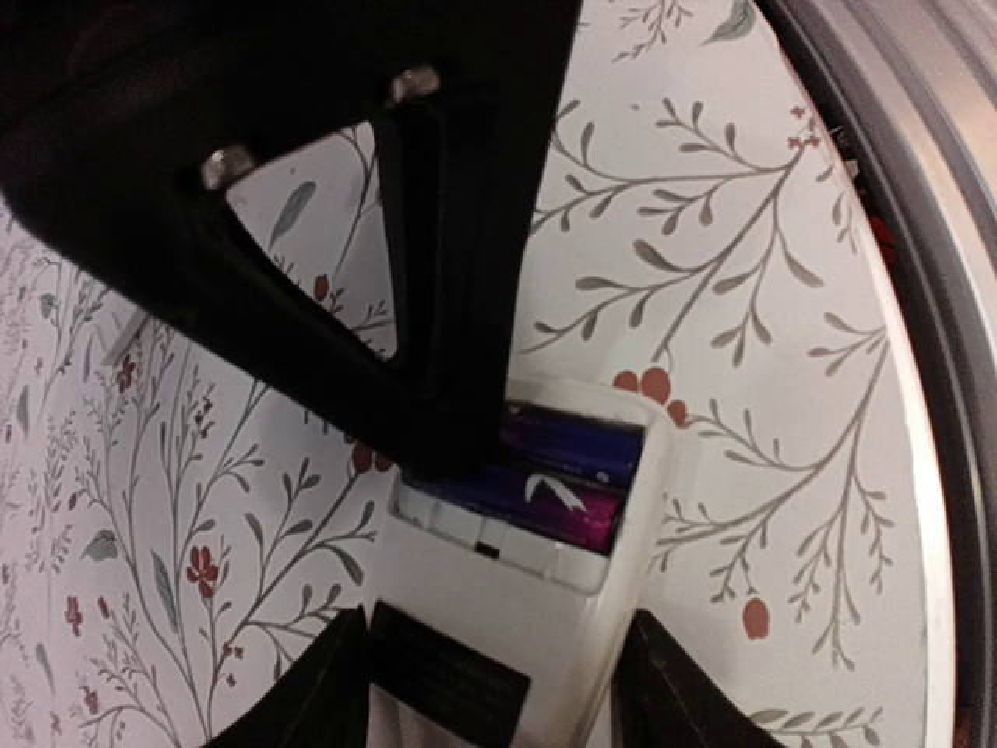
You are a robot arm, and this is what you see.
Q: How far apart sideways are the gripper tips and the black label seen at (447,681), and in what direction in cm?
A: 0.9 cm left
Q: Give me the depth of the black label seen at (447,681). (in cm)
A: 8.3 cm
